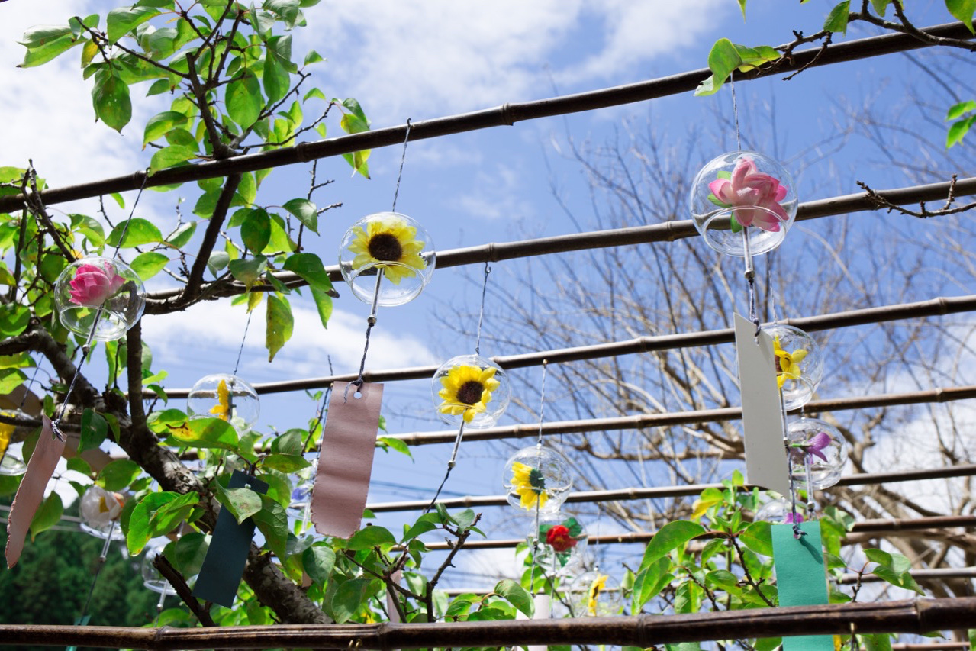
The distance between the lens and the sunflower inside glass at [388, 248] is 1163 mm.
To grasp the sunflower inside glass at [388, 248], the gripper must open about 69 mm.
By real-world size, the winner out of the paper strip at [760, 408] and the pink flower inside glass at [752, 196] is the paper strip.
The real-world width of the pink paper strip at [346, 459] is close to 43 mm.
